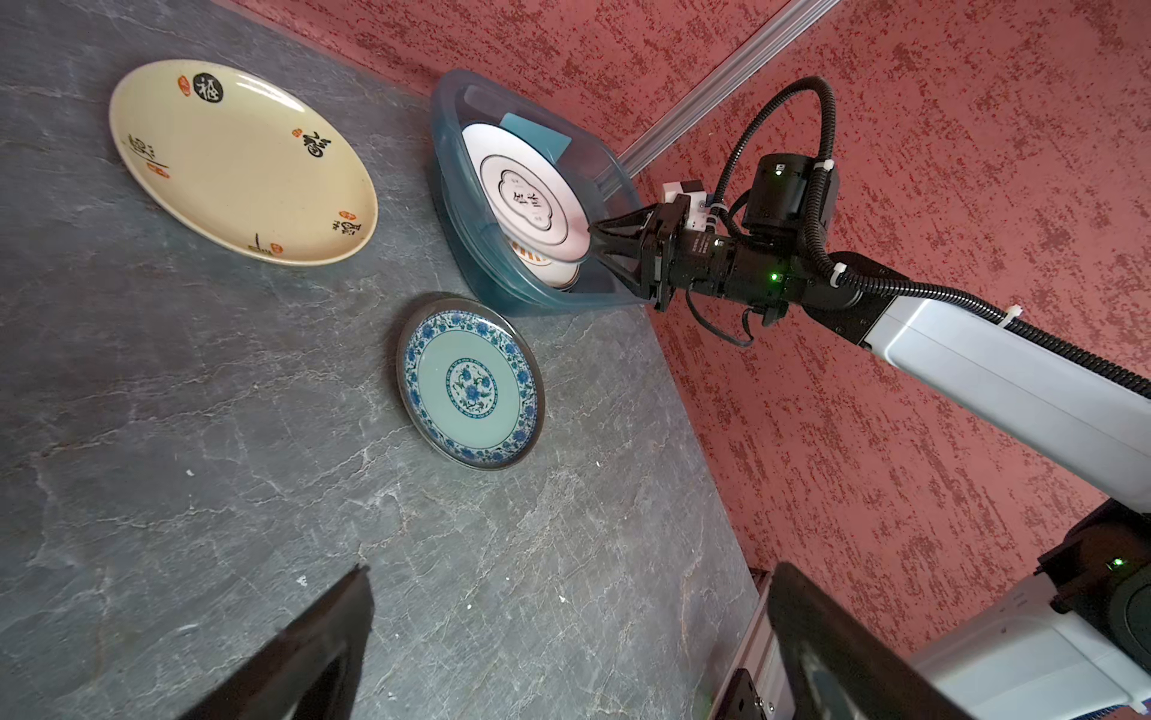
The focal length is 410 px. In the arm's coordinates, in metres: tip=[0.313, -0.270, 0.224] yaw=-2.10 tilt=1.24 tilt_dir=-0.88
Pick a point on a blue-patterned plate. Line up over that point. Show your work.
Blue-patterned plate: pixel (465, 363)
Where the gripper would land: (281, 639)
Gap right in the picture: about 0.076 m
Gap up in the picture: about 0.201 m
Picture right, in the arm's axes = (cos(yaw), sin(yaw)) = (cos(-2.10), sin(-2.10)) = (-0.505, -0.863)
Picture up, in the arm's axes = (-sin(yaw), cos(yaw)) = (0.863, -0.505)
Move = gap right * picture right + gap up * picture up = 0.076 * (-0.505, -0.863) + 0.201 * (0.863, -0.505) = (0.135, -0.167) m
New position = tip + move = (0.313, -0.270) + (0.135, -0.167) = (0.448, -0.437) m
Length of the move = sqrt(0.135^2 + (-0.167)^2) = 0.215 m
Lined up before the move (within 0.02 m)? 0.215 >= 0.02, so no
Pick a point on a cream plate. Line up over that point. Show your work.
Cream plate: pixel (241, 161)
Where the gripper would land: (281, 639)
Gap right in the picture: about -0.126 m
Gap up in the picture: about 0.268 m
Picture right, in the arm's axes = (cos(yaw), sin(yaw)) = (cos(-2.10), sin(-2.10)) = (-0.505, -0.863)
Picture up, in the arm's axes = (-sin(yaw), cos(yaw)) = (0.863, -0.505)
Move = gap right * picture right + gap up * picture up = -0.126 * (-0.505, -0.863) + 0.268 * (0.863, -0.505) = (0.295, -0.027) m
New position = tip + move = (0.313, -0.270) + (0.295, -0.027) = (0.608, -0.297) m
Length of the move = sqrt(0.295^2 + (-0.027)^2) = 0.296 m
Lined up before the move (within 0.02 m)? 0.296 >= 0.02, so no
